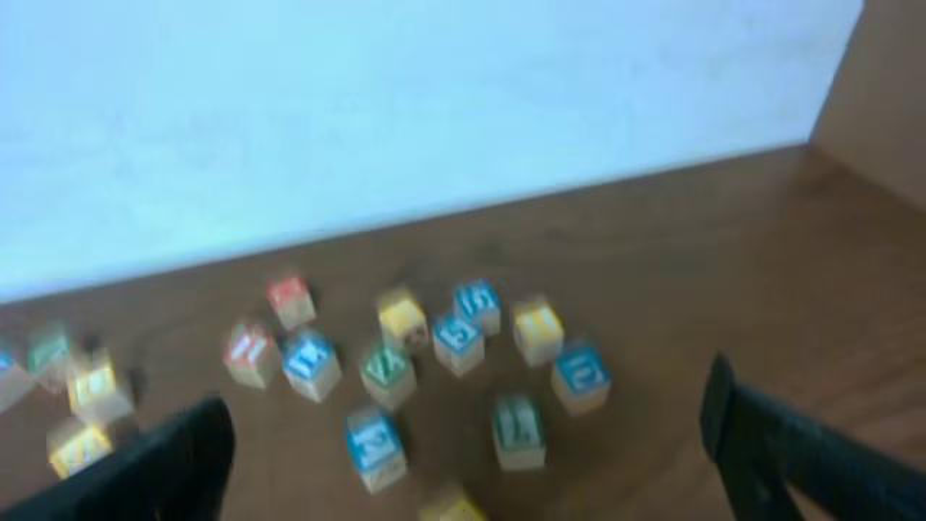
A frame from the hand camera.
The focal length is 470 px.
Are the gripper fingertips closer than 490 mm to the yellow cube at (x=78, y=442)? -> Yes.
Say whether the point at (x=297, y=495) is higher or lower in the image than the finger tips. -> Lower.
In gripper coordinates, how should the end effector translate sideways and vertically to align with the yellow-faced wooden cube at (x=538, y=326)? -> 63 mm to the right, 136 mm down.
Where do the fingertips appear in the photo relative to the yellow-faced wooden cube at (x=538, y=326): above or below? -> Below.
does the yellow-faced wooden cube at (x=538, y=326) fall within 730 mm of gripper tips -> Yes.
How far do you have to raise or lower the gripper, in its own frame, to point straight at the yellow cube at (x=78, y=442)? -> 178 mm down.
